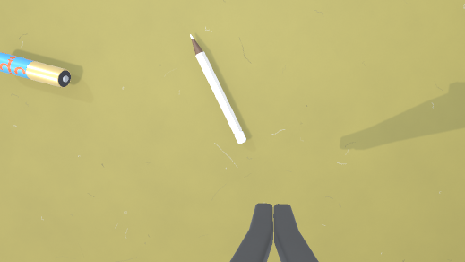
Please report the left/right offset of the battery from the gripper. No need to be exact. 18 centimetres left
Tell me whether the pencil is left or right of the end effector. Left
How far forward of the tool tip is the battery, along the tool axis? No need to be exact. 6 centimetres
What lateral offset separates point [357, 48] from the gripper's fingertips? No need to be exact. 6 centimetres right
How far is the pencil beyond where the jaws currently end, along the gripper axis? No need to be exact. 7 centimetres
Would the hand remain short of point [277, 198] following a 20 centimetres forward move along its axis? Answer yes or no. No
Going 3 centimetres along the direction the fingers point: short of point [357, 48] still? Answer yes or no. Yes
